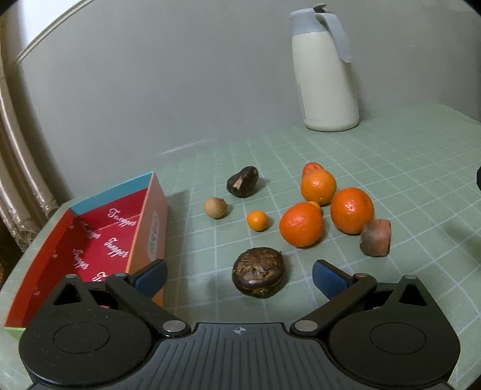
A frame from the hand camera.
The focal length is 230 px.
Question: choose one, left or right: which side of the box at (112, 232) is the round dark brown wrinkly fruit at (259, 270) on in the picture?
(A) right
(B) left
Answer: (A) right

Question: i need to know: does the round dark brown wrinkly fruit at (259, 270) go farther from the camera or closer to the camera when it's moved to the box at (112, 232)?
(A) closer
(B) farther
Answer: (B) farther

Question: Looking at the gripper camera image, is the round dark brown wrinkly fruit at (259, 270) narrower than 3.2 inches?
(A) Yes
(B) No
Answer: (A) Yes

